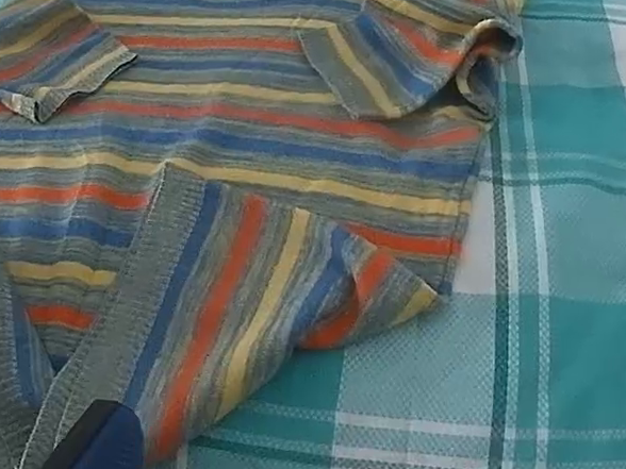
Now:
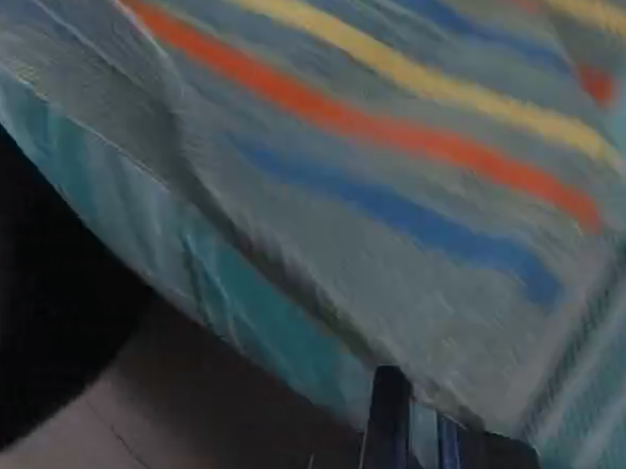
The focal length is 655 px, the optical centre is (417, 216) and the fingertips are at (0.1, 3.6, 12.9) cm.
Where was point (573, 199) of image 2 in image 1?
[446, 464]
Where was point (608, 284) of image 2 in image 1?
out of view
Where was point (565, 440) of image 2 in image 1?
out of view
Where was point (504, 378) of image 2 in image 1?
out of view
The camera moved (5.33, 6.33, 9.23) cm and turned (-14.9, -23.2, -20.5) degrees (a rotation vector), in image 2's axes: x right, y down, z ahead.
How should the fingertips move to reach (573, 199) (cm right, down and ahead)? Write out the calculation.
Match in image 1: (446, 464)
Lens distortion: too large to triangulate
Depth ≈ 18.6 cm
Right of the camera = (x − centre x) × depth ÷ focal length = (573 − 417) × 18.6 ÷ 655 = 4.4 cm
Down from the camera = (y − centre y) × depth ÷ focal length = (199 − 216) × 18.6 ÷ 655 = -0.5 cm
Offset = (right, down, depth) − fingertips = (4.4, -0.5, 18.6) − (0.1, 3.6, 12.9) = (4.3, -4.1, 5.7) cm
Is that point where the fingertips would close? no
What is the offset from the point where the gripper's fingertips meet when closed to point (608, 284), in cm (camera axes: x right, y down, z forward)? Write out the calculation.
Match in image 1: out of view, so can't triangulate
Depth ≈ 18.0 cm
Right of the camera ≈ 5.4 cm
Down from the camera ≈ 1.9 cm
Offset = (right, down, depth) − fingertips = (5.4, 1.9, 18.0) − (0.1, 3.6, 12.9) = (5.3, -1.7, 5.1) cm
Is that point where the fingertips would close? no
